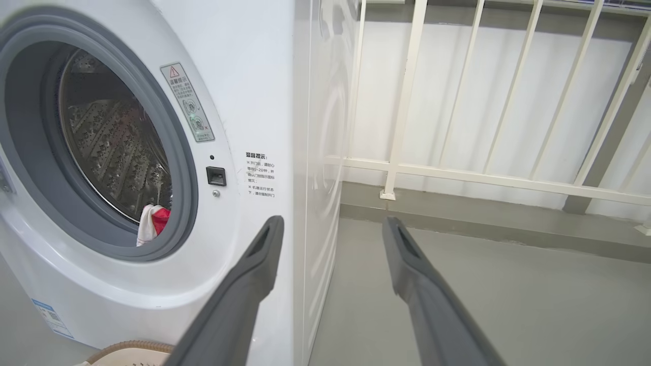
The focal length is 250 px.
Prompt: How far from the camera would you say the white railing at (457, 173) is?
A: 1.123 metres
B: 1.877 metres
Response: A

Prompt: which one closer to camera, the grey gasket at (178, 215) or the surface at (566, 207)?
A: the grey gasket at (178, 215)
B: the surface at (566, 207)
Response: A

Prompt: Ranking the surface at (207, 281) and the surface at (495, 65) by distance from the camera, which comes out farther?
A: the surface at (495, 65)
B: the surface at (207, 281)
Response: A

